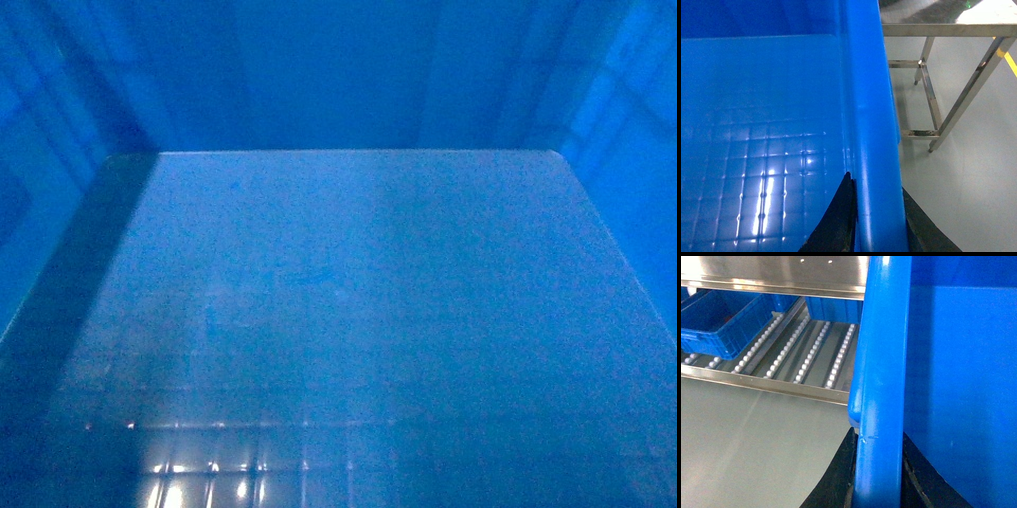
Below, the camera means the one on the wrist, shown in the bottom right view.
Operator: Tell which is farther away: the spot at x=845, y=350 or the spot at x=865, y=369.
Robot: The spot at x=845, y=350
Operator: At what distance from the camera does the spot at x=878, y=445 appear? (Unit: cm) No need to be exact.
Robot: 7 centimetres
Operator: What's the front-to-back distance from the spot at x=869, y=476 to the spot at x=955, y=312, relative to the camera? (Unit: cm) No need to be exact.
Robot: 19 centimetres
